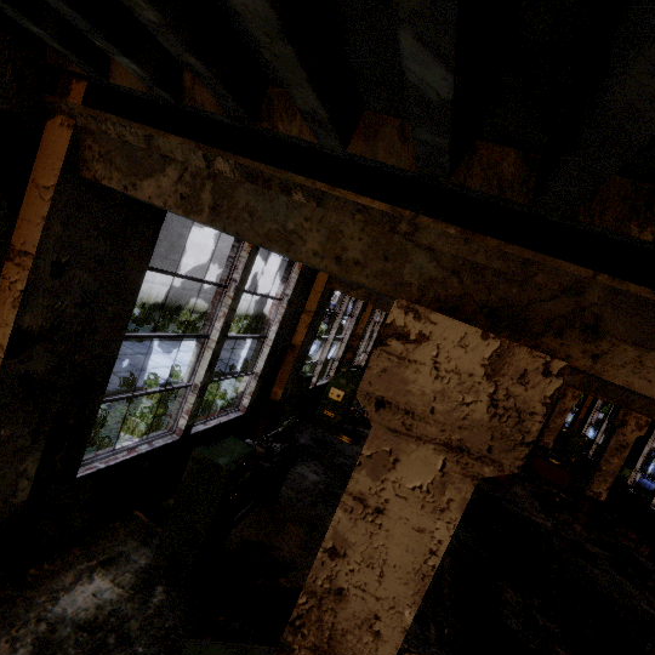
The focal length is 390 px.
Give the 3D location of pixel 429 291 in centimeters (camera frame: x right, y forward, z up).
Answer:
(52, 199, 18)

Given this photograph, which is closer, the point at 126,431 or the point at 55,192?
the point at 55,192

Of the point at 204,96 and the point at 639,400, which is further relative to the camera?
the point at 639,400

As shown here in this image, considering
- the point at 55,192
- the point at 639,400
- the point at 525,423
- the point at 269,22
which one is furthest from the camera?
the point at 639,400

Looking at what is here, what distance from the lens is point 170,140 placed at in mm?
2261

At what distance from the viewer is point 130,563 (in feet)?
14.8

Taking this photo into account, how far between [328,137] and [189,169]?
948mm

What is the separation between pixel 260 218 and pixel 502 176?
1.27m

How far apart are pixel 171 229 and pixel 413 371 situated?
18374 mm

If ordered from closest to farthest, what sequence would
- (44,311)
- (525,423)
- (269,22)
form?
(269,22) → (525,423) → (44,311)

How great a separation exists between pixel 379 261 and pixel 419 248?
22cm

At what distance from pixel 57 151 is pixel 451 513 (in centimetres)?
321

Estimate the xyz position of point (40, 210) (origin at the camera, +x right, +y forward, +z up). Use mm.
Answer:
(-1910, 2607, 777)

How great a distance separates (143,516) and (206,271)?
17.6m

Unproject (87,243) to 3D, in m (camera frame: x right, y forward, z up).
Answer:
(-1.80, 2.94, 0.63)

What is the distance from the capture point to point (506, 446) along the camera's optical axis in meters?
1.77

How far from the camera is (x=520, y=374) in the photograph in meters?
1.76

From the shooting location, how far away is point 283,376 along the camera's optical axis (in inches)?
335

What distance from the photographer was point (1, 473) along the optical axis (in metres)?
3.00

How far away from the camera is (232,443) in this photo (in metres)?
4.99

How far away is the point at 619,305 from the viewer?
1.67 meters

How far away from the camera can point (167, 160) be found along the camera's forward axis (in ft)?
7.78
